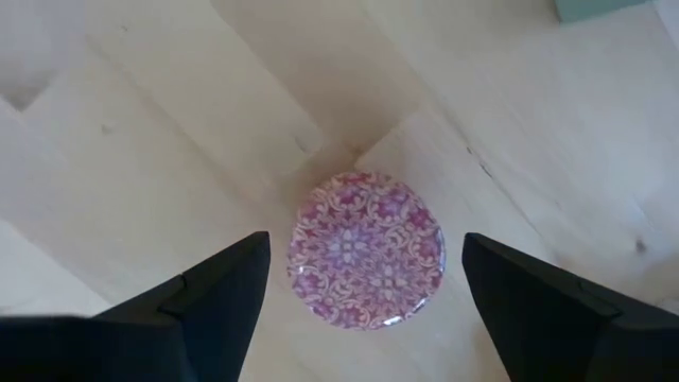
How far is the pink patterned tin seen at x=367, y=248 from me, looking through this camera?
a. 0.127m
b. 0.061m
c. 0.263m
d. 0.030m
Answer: a. 0.127m
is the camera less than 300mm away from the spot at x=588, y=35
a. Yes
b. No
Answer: a. Yes
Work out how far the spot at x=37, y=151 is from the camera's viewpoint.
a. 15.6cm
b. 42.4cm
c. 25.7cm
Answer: a. 15.6cm
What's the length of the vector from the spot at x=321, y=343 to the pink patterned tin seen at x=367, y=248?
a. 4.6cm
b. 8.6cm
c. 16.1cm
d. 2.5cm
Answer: b. 8.6cm
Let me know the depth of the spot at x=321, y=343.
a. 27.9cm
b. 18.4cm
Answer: b. 18.4cm
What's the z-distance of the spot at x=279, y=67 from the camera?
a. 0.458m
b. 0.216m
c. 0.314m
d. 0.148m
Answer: d. 0.148m
